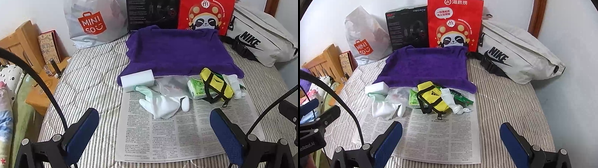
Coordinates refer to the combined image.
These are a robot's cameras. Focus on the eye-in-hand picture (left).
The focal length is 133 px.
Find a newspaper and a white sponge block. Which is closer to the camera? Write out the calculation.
Newspaper: at (179, 128), depth ≈ 27.8 cm
White sponge block: at (137, 80), depth ≈ 31.6 cm
Depths: 27.8 < 31.6
Answer: newspaper
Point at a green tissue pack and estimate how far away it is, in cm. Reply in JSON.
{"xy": [196, 90], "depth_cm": 31.4}
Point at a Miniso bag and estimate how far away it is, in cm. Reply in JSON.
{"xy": [89, 14], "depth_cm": 37.2}
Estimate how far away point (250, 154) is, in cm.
4.9
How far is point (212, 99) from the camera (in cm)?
31.2
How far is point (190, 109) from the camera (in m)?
0.313
